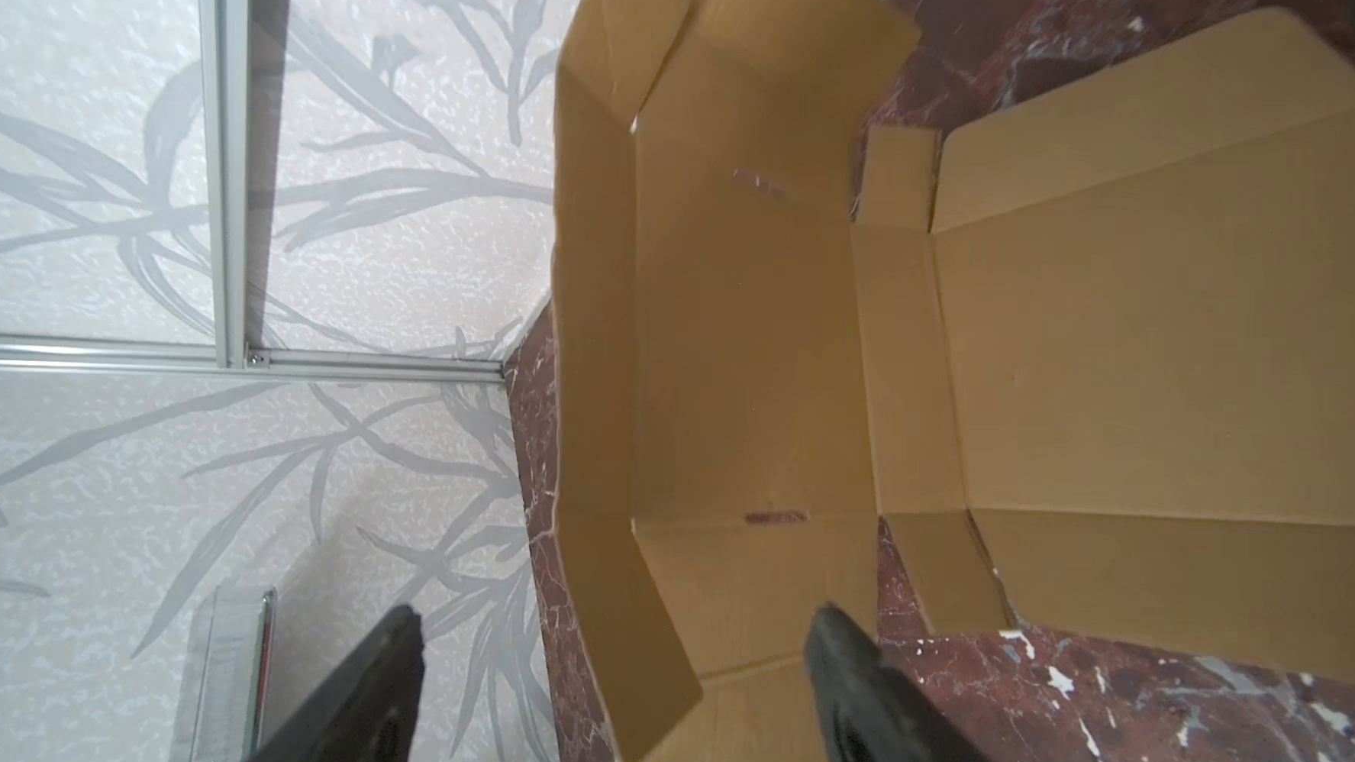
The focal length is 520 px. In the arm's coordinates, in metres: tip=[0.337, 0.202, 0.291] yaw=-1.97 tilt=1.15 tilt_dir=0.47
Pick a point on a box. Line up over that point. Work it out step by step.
Box: at (1083, 310)
Where the gripper would land: (1110, 509)
Offset right in the picture ≈ 0.000 m
Offset up in the picture ≈ 0.084 m
Picture right, in the arm's axes = (cos(yaw), sin(yaw)) = (cos(-1.97), sin(-1.97)) = (-0.389, -0.921)
Picture up, in the arm's axes = (-sin(yaw), cos(yaw)) = (0.921, -0.389)
Move = offset right × picture right + offset up × picture up = 0.000 × (-0.389, -0.921) + 0.084 × (0.921, -0.389) = (0.077, -0.033) m
Goal = tip + move = (0.337, 0.202) + (0.077, -0.033) = (0.414, 0.169) m
Distance to move = √(0.077² + (-0.033)²) = 0.084 m
Already lined up (within 0.02 m)? 0.084 ≥ 0.02, so no
